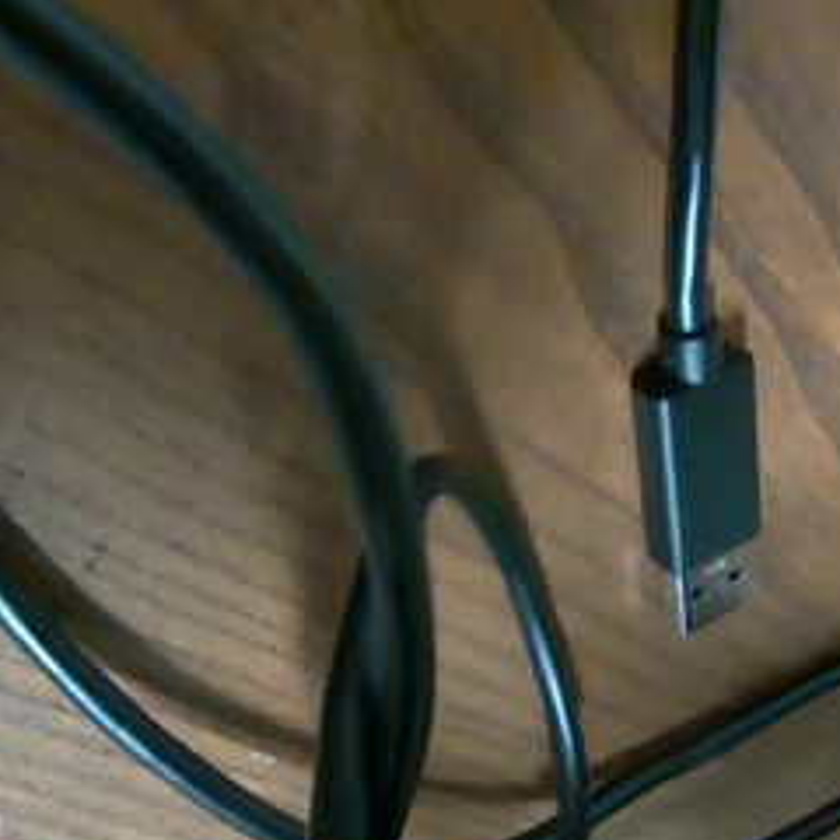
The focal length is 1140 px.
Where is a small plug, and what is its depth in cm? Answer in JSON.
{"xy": [687, 383], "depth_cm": 13.6}
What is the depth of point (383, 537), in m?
0.125
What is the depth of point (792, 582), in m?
0.172
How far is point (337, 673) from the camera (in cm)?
13.5
